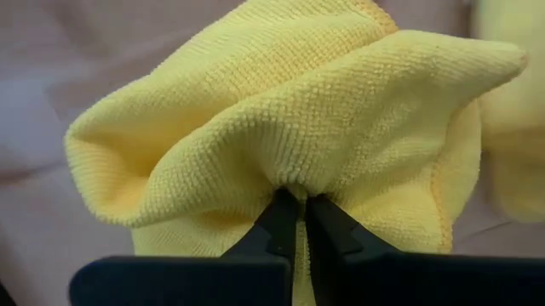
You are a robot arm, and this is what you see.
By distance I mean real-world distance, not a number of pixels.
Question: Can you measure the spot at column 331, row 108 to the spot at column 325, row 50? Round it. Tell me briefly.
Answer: They're about 2 cm apart.

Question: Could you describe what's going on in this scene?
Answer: A black two-fingered gripper is pinching a yellow textured cloth, which bunches into folds around the fingertips. Another yellow item is partly visible at the right edge, and the surface behind is a dull pinkish brown.

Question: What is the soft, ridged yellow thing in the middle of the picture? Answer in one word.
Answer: Cloth

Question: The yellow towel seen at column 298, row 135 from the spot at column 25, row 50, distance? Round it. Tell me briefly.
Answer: Somewhere around 16 cm.

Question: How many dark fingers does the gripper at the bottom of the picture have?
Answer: The gripper has two dark fingers.

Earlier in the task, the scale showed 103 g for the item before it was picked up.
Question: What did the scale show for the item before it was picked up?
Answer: The scale showed 103 g.

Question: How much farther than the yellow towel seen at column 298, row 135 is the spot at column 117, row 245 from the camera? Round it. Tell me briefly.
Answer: About 9 cm.

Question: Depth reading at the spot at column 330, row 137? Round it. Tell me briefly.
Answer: Looks like 9 cm.

